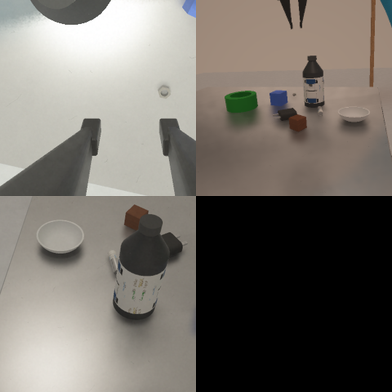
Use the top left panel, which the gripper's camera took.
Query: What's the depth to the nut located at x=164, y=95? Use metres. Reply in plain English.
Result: The camera is separated from the nut located at x=164, y=95 by 0.419m.
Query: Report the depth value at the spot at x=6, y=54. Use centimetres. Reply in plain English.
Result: The range from the camera to the spot at x=6, y=54 is 42.3cm.
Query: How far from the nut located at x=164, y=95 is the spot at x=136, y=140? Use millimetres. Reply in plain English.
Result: A string stretched from the spot at x=136, y=140 to the nut located at x=164, y=95 would measure 67mm.
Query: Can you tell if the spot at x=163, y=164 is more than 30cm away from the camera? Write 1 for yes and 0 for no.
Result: 1
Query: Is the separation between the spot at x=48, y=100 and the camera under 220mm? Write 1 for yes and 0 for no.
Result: 0
